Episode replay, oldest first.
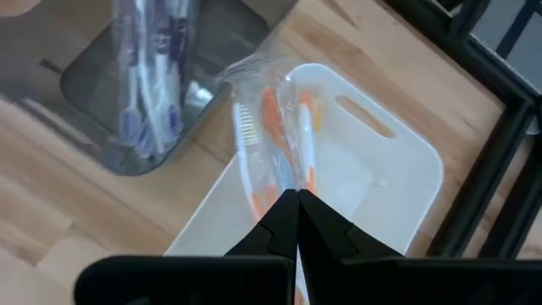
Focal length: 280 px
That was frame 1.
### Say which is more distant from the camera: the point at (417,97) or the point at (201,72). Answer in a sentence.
The point at (417,97) lies farther out.

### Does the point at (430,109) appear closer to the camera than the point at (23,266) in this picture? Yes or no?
No.

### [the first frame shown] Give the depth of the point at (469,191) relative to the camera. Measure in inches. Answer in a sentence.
It's 11.3 inches away.

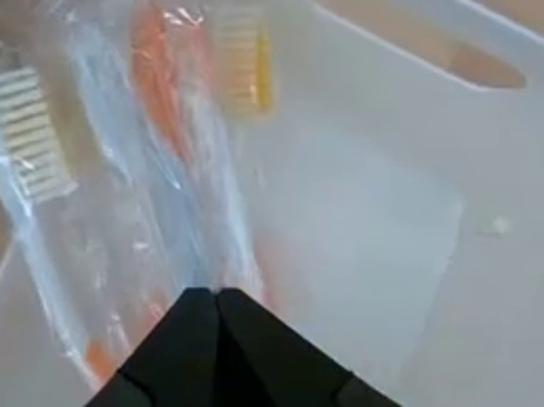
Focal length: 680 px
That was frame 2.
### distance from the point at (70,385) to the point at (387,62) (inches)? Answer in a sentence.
My estimate is 5.8 inches.

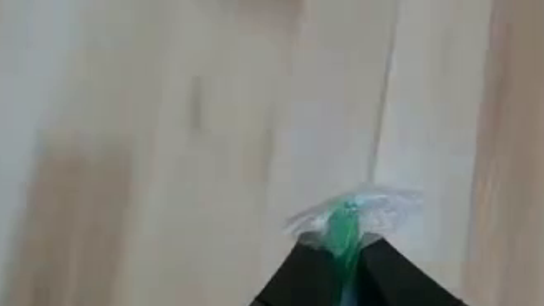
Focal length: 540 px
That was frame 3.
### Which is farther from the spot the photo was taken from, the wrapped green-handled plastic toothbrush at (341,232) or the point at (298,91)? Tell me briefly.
The point at (298,91), by depth.

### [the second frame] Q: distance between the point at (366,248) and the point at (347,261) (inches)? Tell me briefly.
roughly 0.3 inches

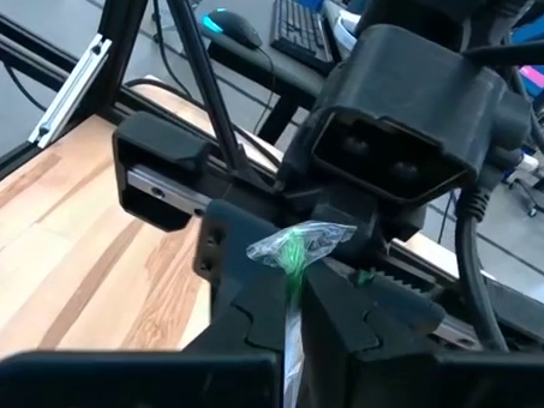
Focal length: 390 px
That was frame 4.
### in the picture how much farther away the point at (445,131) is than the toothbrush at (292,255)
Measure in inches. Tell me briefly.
0.8 inches behind.

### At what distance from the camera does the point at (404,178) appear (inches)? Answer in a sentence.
It's 5.4 inches away.

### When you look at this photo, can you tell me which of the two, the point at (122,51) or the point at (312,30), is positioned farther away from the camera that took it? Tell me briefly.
Probably the point at (312,30).

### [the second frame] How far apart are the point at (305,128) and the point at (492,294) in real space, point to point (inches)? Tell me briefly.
Close to 3.4 inches.

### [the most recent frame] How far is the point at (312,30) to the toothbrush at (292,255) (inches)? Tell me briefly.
43.1 inches or so.

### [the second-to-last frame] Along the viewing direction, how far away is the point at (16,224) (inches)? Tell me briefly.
Looks like 8.0 inches.

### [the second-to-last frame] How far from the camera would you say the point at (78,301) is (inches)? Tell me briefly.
7.9 inches or so.

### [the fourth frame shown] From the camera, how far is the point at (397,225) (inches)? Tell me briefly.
Approximately 6.2 inches.

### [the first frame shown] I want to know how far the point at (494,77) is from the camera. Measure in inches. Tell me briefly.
About 12.0 inches from the camera.

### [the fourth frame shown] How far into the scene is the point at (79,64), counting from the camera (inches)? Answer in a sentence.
The camera is 18.1 inches from the point at (79,64).

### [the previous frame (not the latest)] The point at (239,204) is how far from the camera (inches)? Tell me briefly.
Depth: 8.4 inches.

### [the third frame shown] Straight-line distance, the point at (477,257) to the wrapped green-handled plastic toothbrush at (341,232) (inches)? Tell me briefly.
~5.7 inches

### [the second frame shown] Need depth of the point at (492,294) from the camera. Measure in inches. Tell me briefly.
Roughly 9.7 inches from the viewpoint.

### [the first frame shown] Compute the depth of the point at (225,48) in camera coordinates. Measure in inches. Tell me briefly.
About 10.4 inches from the camera.

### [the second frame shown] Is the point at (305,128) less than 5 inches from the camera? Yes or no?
No.

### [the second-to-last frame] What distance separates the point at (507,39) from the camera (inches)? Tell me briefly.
Somewhere near 9.5 inches.

